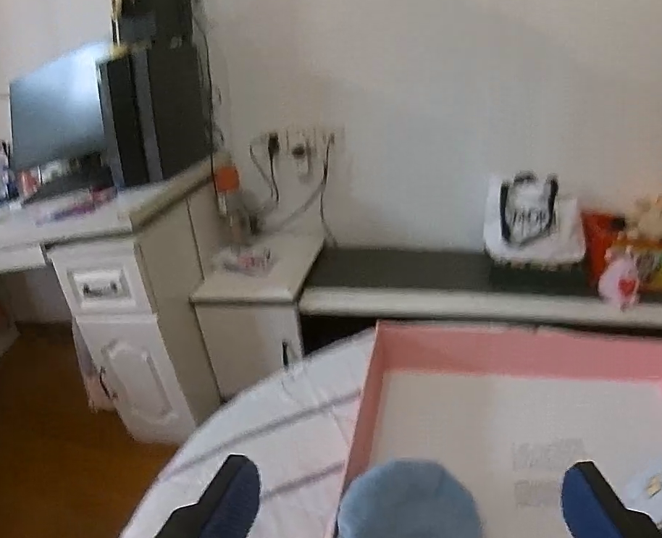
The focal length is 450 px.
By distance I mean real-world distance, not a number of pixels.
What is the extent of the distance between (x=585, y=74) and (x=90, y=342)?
1759mm

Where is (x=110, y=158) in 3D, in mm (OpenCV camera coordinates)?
(-690, -361, 1294)

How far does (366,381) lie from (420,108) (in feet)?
4.006

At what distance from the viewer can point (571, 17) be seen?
1.144 metres

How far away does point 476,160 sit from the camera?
1417 mm

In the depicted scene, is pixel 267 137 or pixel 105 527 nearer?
pixel 105 527

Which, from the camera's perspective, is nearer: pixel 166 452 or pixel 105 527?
pixel 105 527

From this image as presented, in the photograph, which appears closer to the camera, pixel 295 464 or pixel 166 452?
pixel 295 464

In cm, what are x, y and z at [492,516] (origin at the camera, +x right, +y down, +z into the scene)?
(10.7, 17.0, 27.1)

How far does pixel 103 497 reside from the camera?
1270mm

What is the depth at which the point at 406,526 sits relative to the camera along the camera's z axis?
0.242 m

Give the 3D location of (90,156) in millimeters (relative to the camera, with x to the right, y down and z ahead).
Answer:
(-933, -461, 1577)

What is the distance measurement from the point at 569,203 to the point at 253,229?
1.081 m

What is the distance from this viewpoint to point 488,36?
4.076 ft

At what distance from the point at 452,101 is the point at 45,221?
4.303 feet

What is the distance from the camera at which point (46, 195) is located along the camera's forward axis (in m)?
1.552

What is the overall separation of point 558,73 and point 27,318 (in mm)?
2705

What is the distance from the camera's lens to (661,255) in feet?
3.811

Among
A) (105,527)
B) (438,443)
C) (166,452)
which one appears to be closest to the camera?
(438,443)

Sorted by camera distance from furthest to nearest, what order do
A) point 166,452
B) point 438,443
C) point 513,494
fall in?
point 166,452 → point 438,443 → point 513,494

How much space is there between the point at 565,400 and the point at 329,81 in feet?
4.250

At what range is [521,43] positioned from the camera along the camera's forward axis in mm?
1226

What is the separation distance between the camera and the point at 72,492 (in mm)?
1288
